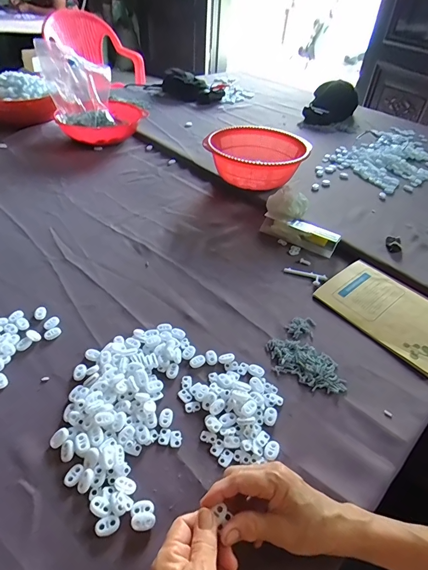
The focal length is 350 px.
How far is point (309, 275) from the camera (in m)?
0.625
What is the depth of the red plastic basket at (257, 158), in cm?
84.0
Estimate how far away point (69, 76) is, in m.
0.947
